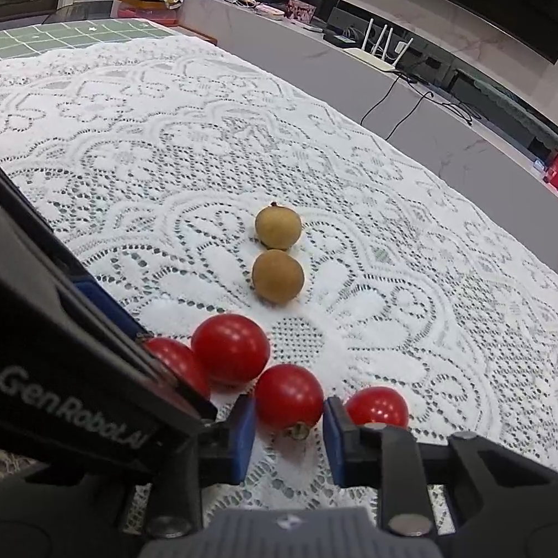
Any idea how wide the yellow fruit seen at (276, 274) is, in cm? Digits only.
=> 2.8
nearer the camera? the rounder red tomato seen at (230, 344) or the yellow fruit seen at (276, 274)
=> rounder red tomato
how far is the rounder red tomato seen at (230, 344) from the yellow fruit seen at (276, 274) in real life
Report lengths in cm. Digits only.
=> 5.7
